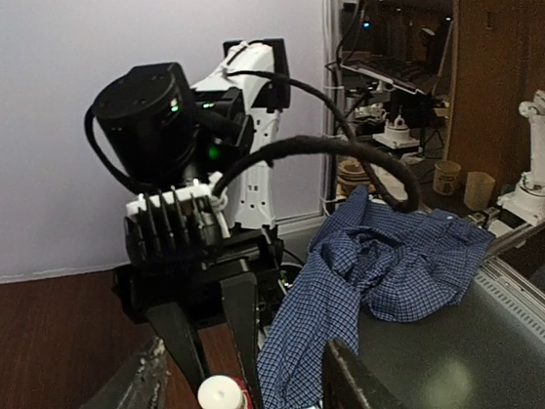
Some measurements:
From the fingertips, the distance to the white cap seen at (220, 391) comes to 24 mm.
